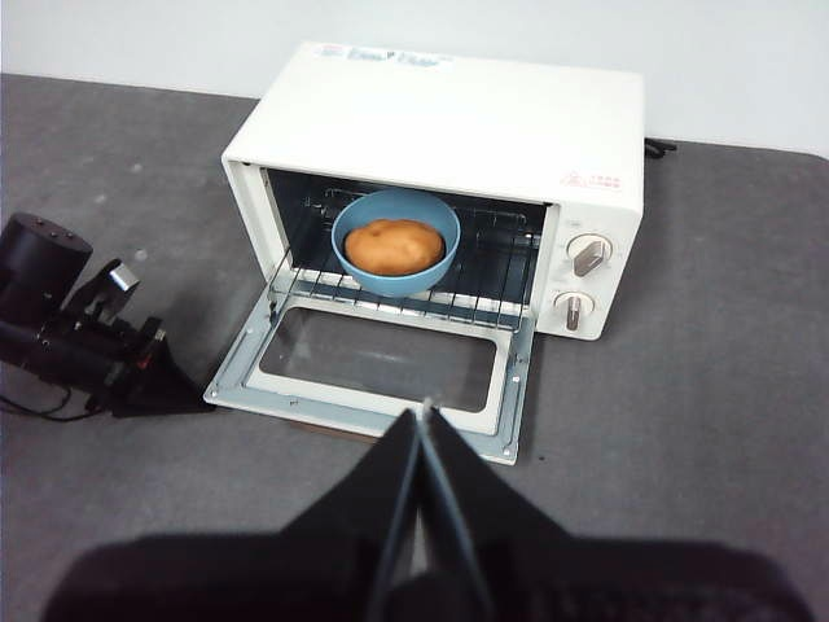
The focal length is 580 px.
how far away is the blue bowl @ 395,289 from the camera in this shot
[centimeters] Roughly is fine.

53

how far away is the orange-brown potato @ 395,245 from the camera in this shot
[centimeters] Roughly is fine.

53

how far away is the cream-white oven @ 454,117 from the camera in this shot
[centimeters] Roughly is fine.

53

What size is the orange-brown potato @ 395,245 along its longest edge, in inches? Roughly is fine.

4

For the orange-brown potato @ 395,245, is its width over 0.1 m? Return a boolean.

false

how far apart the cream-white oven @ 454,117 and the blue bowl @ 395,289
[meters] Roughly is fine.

0.17

